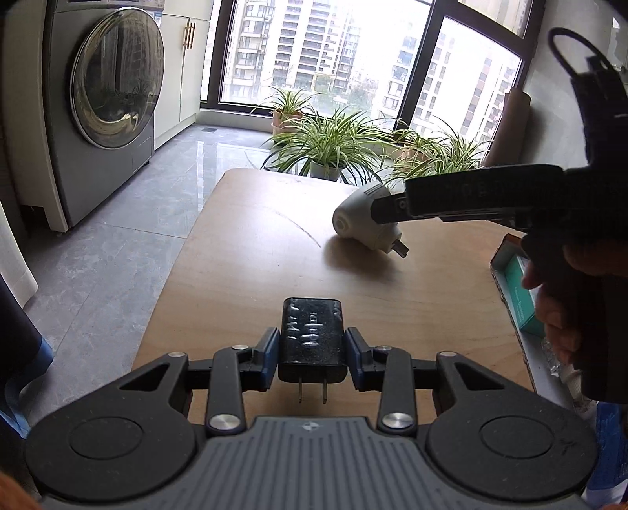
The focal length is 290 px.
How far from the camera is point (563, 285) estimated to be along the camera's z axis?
11.4cm

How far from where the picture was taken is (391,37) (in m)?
1.298

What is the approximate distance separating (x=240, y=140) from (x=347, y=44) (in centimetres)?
87.6

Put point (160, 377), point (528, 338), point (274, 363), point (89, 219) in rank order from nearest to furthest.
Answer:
point (160, 377) → point (274, 363) → point (528, 338) → point (89, 219)

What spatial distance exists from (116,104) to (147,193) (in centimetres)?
36.6

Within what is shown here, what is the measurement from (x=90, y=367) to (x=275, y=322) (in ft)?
1.766

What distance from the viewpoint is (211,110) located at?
1582mm

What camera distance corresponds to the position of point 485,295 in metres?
0.279

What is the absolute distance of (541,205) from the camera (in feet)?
0.347

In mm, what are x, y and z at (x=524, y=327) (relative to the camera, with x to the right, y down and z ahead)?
(218, 61, 240)

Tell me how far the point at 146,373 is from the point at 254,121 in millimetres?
1816

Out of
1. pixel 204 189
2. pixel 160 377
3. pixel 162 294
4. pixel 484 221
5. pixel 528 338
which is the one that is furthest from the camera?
pixel 204 189

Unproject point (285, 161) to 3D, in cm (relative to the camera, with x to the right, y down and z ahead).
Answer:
(-11.2, -42.6, 110.8)

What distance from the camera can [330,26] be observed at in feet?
4.207

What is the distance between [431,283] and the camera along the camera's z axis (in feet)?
0.899

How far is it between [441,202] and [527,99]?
73.91 inches

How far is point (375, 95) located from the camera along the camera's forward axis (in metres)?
1.568

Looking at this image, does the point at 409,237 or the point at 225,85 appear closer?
the point at 409,237

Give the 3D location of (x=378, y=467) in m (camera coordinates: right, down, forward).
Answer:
(0.013, 0.038, 0.046)

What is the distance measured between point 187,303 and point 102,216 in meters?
0.882

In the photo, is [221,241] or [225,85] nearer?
[221,241]

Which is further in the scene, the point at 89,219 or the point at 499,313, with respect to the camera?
the point at 89,219

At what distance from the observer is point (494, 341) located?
0.756 ft
